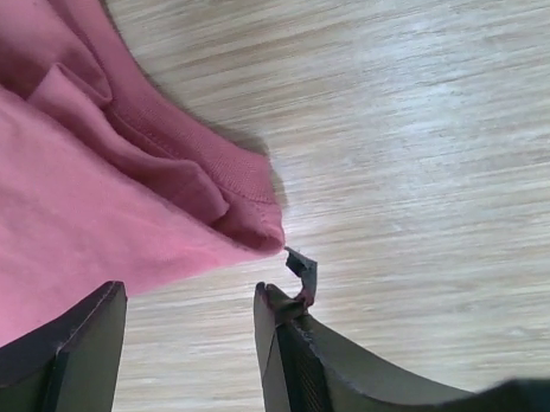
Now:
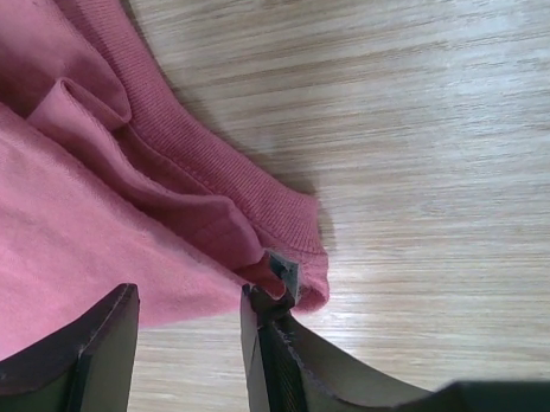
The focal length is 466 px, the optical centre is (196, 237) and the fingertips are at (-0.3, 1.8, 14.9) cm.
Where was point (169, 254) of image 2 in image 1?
[150, 215]
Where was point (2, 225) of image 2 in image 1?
[0, 204]
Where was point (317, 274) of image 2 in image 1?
[272, 220]
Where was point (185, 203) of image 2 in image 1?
[162, 165]
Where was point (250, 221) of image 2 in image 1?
[215, 181]
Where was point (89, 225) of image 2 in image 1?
[78, 199]
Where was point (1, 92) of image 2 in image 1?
[4, 82]
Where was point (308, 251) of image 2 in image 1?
[264, 201]
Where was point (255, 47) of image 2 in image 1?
[208, 36]
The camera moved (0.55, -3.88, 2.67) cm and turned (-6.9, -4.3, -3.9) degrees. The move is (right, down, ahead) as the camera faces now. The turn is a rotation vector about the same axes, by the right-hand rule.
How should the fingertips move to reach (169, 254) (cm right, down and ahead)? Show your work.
Same point in image 1: (150, 215)
Lens distortion: small
Without the rotation = (150, 215) rotated by (6.9, 4.3, 3.9) degrees = (188, 156)
Disparity in y = 156 - 254 = -98 px
Pixels from centre = 156 - 237 = -81 px
Depth = (focal length * move down - pixels from centre * move ahead) / disparity = (466 * (-3.88) - (-81) * 2.67) / (-98) = (-1808.08 - (-216.27)) / (-98) = -1591.81 / (-98) = 16.2 cm
Right of the camera = (x - centre x) * depth / focal length = (169 - 196) * 16.2 / 466 = -0.9 cm
Down from the camera = (y - centre y) * depth / focal length = (254 - 237) * 16.2 / 466 = 0.6 cm
From the fingertips = (right, down, depth) - fingertips = (-0.9, 0.6, 16.2) - (-0.3, 1.8, 14.9) = (-0.6, -1.2, 1.3) cm
Between the fingers? no
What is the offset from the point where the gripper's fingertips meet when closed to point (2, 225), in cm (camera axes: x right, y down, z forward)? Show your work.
Same point in image 1: (0, 204)
Lens distortion: small
Without the rotation = (0, 204) rotated by (6.9, 4.3, 3.9) degrees = (42, 137)
Disparity in y = 137 - 225 = -88 px
Pixels from centre = 137 - 237 = -100 px
Depth = (focal length * move down - pixels from centre * move ahead) / disparity = (466 * (-3.88) - (-100) * 2.67) / (-88) = (-1808.08 - (-267)) / (-88) = -1541.08 / (-88) = 17.5 cm
Right of the camera = (x - centre x) * depth / focal length = (2 - 196) * 17.5 / 466 = -7.3 cm
Down from the camera = (y - centre y) * depth / focal length = (225 - 237) * 17.5 / 466 = -0.5 cm
From the fingertips = (right, down, depth) - fingertips = (-7.3, -0.5, 17.5) - (-0.3, 1.8, 14.9) = (-7.0, -2.3, 2.6) cm
Between the fingers? no
